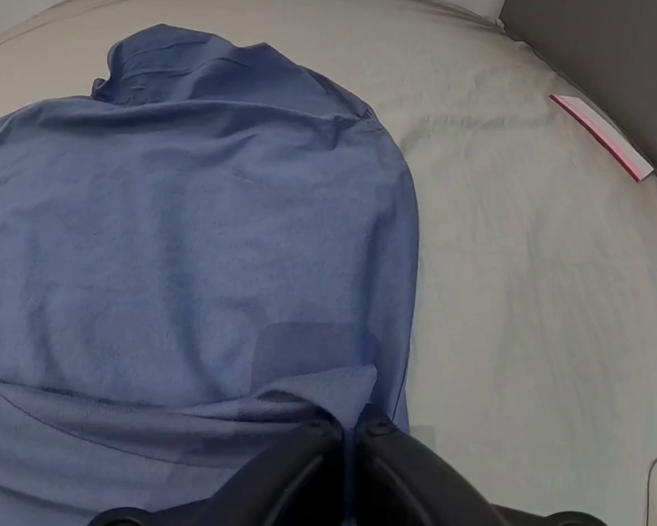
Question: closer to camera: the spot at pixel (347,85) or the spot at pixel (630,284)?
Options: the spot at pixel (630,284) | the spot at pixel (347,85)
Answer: the spot at pixel (630,284)

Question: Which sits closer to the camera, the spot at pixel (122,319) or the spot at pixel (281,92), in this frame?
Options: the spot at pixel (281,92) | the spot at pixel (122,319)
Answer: the spot at pixel (122,319)

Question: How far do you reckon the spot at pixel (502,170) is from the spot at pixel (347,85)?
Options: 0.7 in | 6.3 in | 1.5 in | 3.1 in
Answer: 6.3 in

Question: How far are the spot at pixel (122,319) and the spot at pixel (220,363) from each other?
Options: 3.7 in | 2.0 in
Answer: 2.0 in

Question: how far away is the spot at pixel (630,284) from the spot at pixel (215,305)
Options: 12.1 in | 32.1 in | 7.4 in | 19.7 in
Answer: 12.1 in

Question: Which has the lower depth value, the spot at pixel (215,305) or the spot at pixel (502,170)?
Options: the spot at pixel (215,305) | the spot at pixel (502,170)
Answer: the spot at pixel (215,305)

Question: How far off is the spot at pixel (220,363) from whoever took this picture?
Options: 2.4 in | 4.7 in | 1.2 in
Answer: 4.7 in

